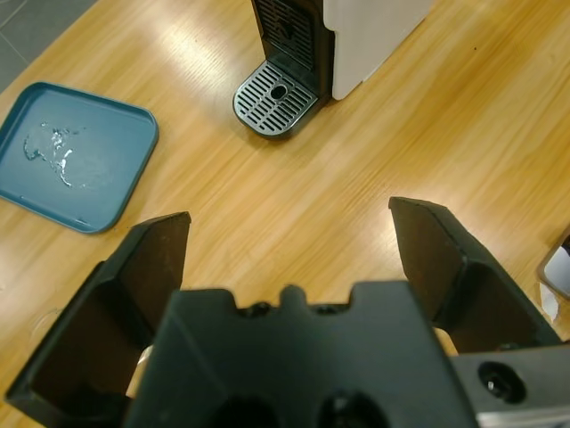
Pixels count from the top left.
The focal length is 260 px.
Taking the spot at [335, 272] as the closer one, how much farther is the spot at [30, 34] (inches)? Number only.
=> 46.6
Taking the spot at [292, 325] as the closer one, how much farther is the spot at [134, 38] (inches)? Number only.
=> 12.7
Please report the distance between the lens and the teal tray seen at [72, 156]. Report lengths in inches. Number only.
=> 13.4
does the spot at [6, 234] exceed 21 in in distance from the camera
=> no
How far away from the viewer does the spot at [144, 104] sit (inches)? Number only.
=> 13.7
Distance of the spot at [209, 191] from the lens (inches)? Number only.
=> 12.4
